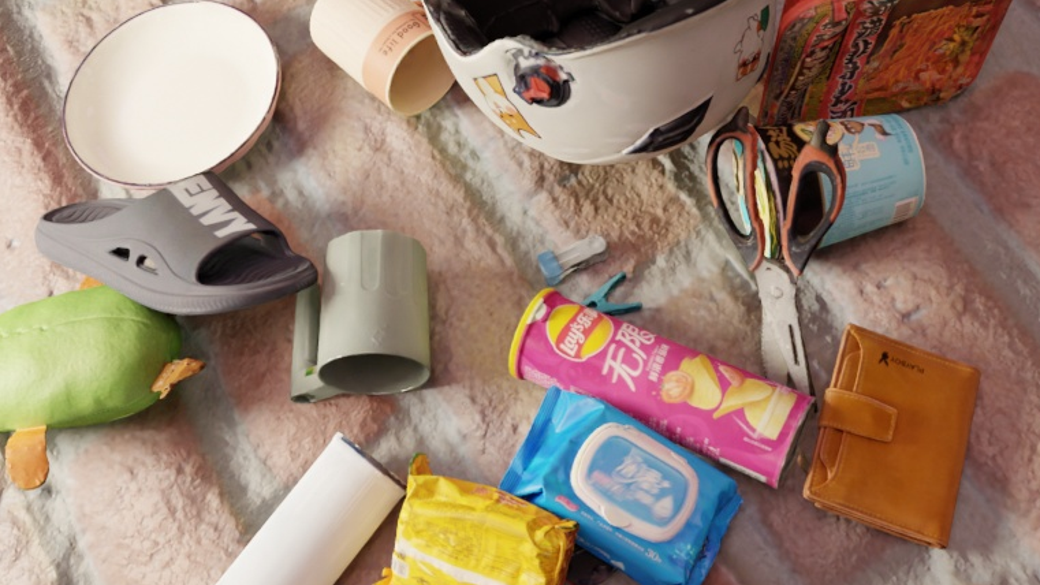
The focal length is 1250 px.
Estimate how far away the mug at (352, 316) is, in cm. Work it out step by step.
Edge pixels: (360, 230), (360, 395)
Real size parallel to the image plane ~ 12.6 cm
Apparent size = 395 - 230 = 165 px
Depth = focal length * real size / apparent size = 1250 * 12.6 / 165 = 95.5 cm
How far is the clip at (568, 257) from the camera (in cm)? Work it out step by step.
Edge pixels: (539, 268), (607, 244)
Real size parallel to the image plane ~ 5.6 cm
Apparent size = sqrt((607 - 539)**2 + (268 - 244)**2) = 72 px
Depth = focal length * real size / apparent size = 1250 * 5.6 / 72 = 97.2 cm
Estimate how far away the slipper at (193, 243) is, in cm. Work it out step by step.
Edge pixels: (36, 227), (317, 277)
Real size parallel to the image plane ~ 21.9 cm
Apparent size = sqrt((317 - 36)**2 + (277 - 227)**2) = 285 px
Depth = focal length * real size / apparent size = 1250 * 21.9 / 285 = 96.1 cm
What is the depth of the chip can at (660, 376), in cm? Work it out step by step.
Edge pixels: (517, 323), (794, 441)
Real size parallel to the image plane ~ 21.5 cm
Apparent size = sqrt((794 - 517)**2 + (441 - 323)**2) = 301 px
Depth = focal length * real size / apparent size = 1250 * 21.5 / 301 = 89.3 cm
